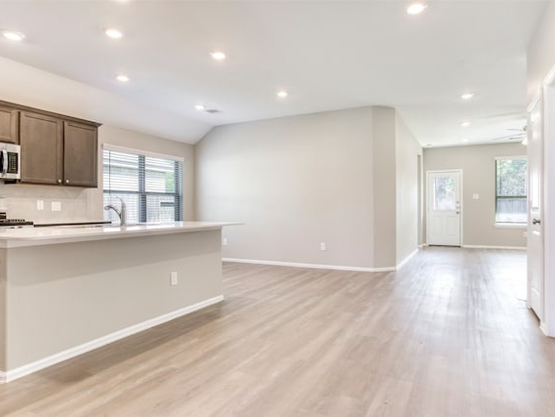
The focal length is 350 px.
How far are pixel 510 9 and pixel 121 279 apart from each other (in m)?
3.97

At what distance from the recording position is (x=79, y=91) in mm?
4749

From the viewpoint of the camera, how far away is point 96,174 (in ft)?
17.1

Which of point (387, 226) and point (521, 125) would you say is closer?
point (387, 226)

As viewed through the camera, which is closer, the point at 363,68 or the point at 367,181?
the point at 363,68

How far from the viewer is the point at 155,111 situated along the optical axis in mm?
5924

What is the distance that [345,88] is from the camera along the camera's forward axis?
4.84 metres

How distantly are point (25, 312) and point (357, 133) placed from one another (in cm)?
498

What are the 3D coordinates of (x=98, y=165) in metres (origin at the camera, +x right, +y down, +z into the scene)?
(-2.76, -0.66, 5.45)

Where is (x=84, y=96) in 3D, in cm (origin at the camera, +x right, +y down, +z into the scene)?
(-265, -154, 487)

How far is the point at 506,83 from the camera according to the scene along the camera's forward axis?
4615mm

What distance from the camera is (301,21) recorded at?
10.1ft

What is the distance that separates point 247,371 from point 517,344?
210 centimetres

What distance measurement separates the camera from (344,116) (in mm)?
5922

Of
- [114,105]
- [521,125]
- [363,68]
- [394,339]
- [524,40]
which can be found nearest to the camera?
[394,339]

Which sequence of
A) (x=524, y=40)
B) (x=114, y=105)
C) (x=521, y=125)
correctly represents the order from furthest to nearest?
(x=521, y=125), (x=114, y=105), (x=524, y=40)

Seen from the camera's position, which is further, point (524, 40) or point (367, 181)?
point (367, 181)

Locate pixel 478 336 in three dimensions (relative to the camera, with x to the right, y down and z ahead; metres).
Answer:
(1.67, 1.06, 2.87)

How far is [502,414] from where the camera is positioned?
5.84 feet

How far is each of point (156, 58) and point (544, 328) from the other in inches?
179

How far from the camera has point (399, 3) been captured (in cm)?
278

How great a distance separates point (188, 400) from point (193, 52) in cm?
326

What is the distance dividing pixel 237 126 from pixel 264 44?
3508 millimetres
